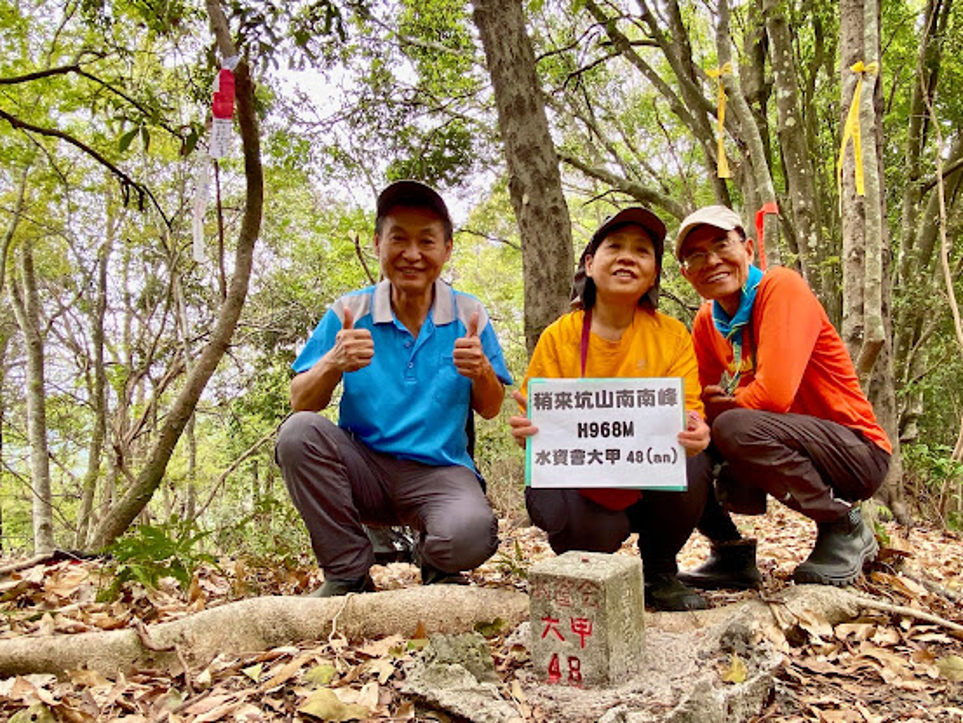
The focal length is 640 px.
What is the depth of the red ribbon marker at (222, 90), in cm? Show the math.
Edge pixels: (224, 68), (222, 119)
Physical size parallel to the image plane ≈ 25.8 cm
Size in pixels = √((224 − 222)² + (119 − 68)²) = 51 px
Distance from the camera = focal length × physical size / size in pixels = 640 × 25.8 / 51 = 323.8 cm
